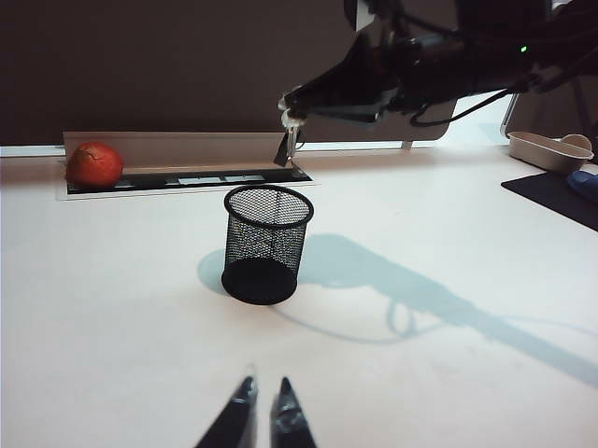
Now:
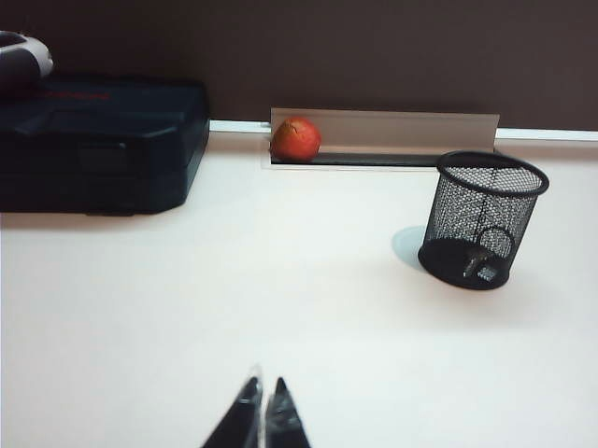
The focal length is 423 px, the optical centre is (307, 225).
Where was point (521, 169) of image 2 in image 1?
[297, 198]
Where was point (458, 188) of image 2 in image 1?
[246, 225]
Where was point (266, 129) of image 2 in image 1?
[60, 151]
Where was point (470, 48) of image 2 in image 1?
[260, 73]
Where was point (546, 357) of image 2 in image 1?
[321, 353]
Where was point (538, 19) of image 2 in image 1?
[313, 49]
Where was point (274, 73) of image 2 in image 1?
[61, 94]
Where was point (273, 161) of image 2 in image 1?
[70, 191]
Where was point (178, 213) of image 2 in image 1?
out of view
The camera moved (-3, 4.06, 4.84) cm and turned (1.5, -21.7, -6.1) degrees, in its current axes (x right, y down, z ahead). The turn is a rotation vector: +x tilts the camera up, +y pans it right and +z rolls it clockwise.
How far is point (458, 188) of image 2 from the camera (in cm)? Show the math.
Same point in image 1: (246, 225)
Lens distortion: small
With the camera's turn undone = (246, 225) rotated by (-1.5, 21.7, 6.1) degrees = (408, 238)
Parallax in x = 408 - 458 = -50 px
Pixels from centre = 408 - 307 = 101 px
Depth = (focal length * move right - pixels from centre * move ahead) / parallax = (423 * (-3) - 101 * 4.84) / (-50) = (-1269 - 488.84) / (-50) = -1757.84 / (-50) = 35.2 cm
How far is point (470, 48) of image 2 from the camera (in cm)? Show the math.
Same point in image 1: (260, 73)
Lens distortion: small
With the camera's turn undone = (260, 73) rotated by (-1.5, 21.7, 6.1) degrees = (439, 85)
Parallax in y = 85 - 48 = 37 px
Pixels from centre = 85 - 225 = -140 px
Depth = (focal length * move down - pixels from centre * move ahead) / parallax = (423 * 4.06 - (-140) * 4.84) / 37 = (1717.38 - (-677.6)) / 37 = 2394.98 / 37 = 64.7 cm
